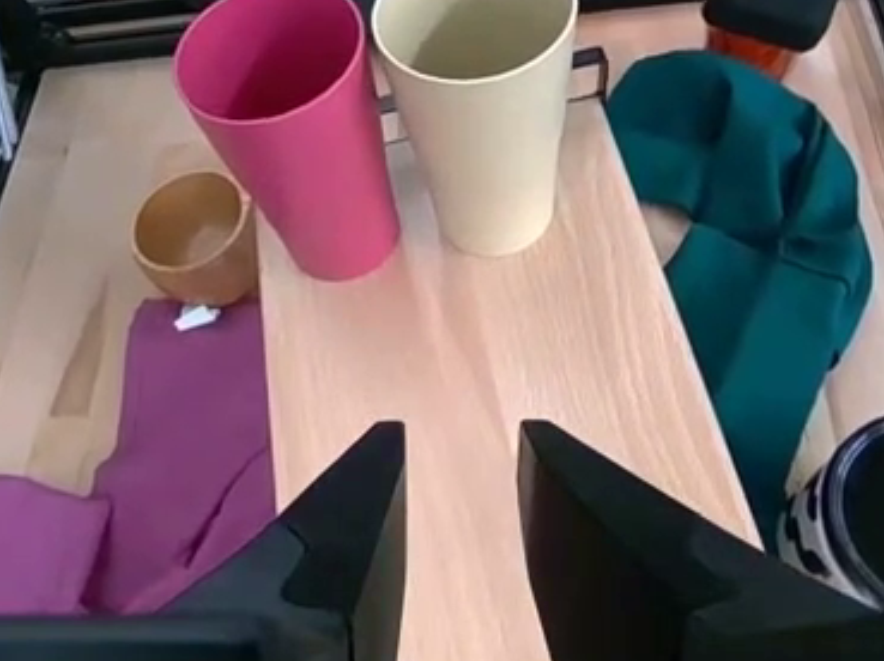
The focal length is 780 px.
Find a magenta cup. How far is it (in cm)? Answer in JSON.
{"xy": [271, 58], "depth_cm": 33.9}
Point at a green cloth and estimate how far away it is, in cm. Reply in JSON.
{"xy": [734, 154], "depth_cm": 51.8}
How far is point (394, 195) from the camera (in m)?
0.414
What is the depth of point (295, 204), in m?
0.332
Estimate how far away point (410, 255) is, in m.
0.398
